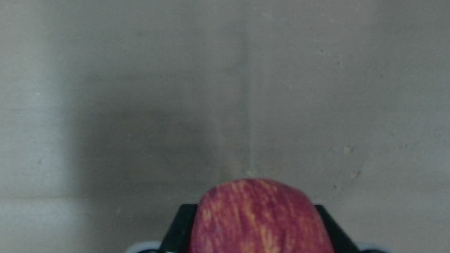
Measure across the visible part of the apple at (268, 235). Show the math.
Actual size: about 4.3 cm
Edges: (191, 235), (327, 235)
Apparent size = 327 - 191 = 136 px
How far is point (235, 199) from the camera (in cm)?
11.6
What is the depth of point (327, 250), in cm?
10.6
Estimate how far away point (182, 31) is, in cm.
15.9
